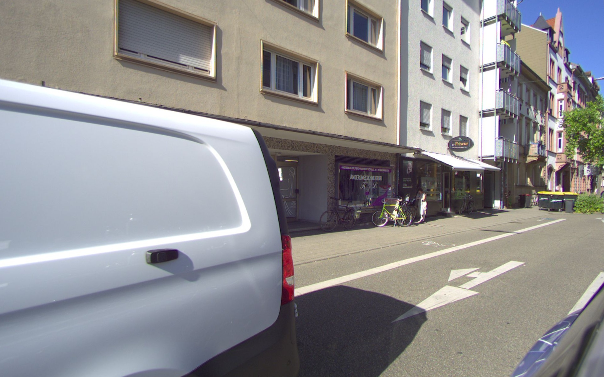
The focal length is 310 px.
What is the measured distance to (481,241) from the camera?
356 inches

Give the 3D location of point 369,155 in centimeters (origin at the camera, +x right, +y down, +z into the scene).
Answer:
(282, -113, 1240)

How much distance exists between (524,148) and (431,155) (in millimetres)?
16442

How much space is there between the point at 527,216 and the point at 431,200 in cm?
724

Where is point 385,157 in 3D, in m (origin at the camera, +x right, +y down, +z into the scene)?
(3.66, -1.10, 13.11)

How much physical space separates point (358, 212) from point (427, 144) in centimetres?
688

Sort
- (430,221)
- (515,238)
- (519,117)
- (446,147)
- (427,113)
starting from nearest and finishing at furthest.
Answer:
(515,238) → (430,221) → (427,113) → (446,147) → (519,117)

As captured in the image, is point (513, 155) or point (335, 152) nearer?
point (335, 152)

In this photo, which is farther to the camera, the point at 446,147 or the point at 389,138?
the point at 446,147

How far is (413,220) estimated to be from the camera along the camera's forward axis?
13856 mm

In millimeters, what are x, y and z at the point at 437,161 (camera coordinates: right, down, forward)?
(7237, -1168, 16158)

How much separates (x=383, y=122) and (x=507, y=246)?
21.4ft

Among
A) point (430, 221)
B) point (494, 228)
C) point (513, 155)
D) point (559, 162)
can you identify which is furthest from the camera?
point (559, 162)

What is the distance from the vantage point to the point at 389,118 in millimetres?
13249

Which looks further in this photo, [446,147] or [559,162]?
[559,162]

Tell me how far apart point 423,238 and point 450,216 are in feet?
23.8

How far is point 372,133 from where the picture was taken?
12.5 m

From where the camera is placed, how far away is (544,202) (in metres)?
22.4

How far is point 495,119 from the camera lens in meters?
19.0

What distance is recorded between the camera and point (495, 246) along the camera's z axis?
825 centimetres

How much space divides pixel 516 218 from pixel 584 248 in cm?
911

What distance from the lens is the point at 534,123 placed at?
27133mm

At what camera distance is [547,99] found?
3010 centimetres
